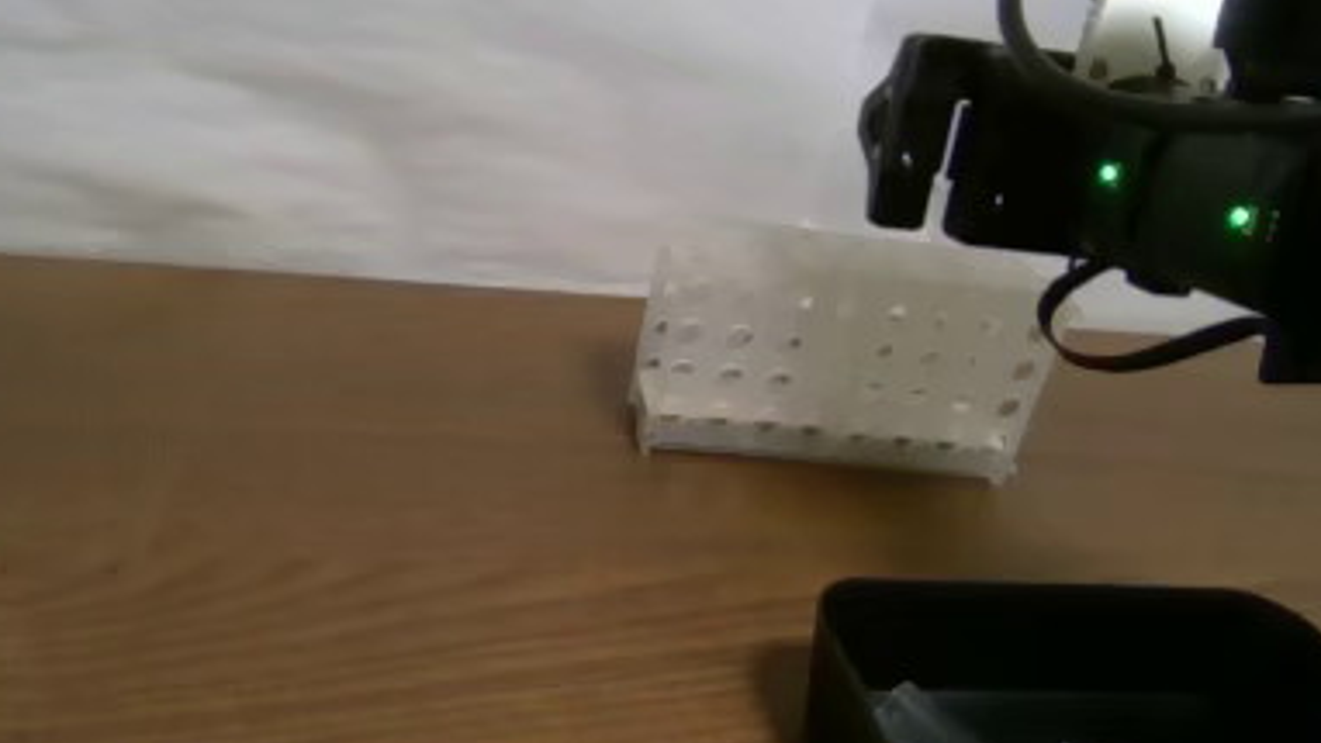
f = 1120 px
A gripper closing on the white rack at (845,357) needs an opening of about 0.104 m.
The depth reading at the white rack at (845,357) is 0.490 m.
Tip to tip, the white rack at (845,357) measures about 0.187 m.
